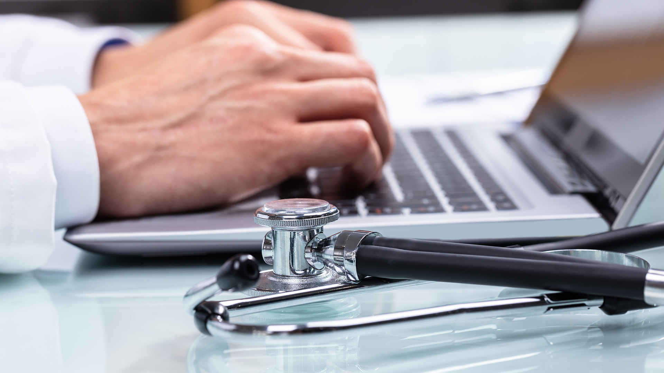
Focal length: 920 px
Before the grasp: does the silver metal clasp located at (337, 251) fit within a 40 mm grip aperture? Yes
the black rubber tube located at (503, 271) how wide 9 mm
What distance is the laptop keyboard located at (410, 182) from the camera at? 541 mm
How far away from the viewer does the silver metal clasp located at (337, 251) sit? 352 mm
